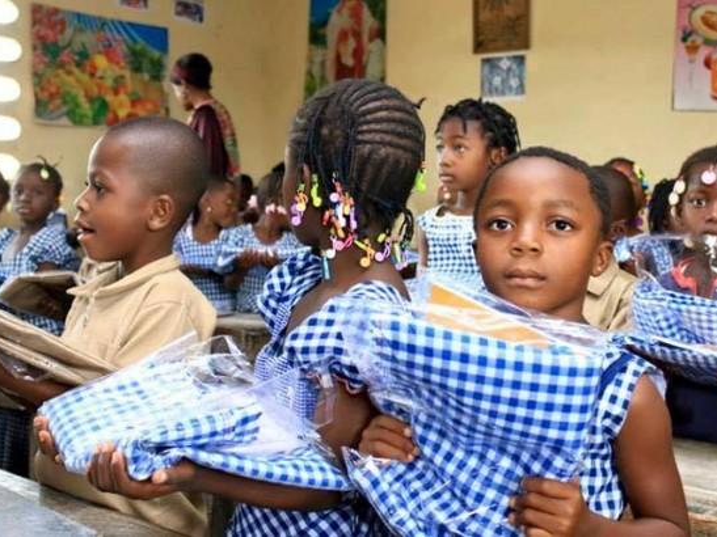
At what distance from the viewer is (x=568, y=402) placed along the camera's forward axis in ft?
3.51

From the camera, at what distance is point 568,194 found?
56.6 inches

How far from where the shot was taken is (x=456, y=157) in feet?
12.5

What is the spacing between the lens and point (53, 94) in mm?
6964

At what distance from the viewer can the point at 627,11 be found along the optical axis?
655 centimetres

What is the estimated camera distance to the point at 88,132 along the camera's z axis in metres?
7.22

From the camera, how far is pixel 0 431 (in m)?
3.57

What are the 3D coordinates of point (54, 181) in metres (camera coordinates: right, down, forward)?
(-1.73, -0.50, 5.51)

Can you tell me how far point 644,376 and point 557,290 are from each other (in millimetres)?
218

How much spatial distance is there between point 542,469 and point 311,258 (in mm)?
758

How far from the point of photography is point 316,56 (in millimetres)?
8269

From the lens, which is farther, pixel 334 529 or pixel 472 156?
pixel 472 156

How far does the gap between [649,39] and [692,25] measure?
32 cm

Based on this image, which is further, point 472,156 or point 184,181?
point 472,156

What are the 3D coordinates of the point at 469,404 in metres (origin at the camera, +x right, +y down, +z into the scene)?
(0.13, 0.16, 1.10)

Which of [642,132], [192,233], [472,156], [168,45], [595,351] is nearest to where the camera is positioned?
[595,351]

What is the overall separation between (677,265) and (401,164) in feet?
3.06

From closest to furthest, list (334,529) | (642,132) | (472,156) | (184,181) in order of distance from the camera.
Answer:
(334,529), (184,181), (472,156), (642,132)

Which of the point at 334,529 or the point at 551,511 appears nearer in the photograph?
the point at 551,511

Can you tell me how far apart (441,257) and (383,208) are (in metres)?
2.27

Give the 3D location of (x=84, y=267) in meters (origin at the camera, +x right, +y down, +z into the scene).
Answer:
(-1.04, 0.00, 3.67)

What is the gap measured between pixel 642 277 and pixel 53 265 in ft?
9.93

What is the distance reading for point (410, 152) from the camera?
1.70m
